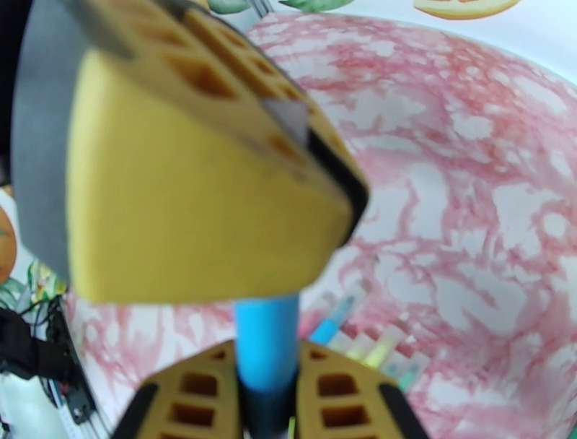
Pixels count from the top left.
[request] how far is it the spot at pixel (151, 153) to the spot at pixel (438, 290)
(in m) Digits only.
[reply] 0.234
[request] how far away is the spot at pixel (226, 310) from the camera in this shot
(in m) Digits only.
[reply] 0.272
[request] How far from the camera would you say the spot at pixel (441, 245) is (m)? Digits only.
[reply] 0.215
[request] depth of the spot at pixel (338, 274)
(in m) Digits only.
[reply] 0.244
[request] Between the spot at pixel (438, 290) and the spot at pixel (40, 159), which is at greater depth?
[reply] spot at pixel (438, 290)
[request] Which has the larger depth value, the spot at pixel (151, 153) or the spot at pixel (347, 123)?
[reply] spot at pixel (347, 123)
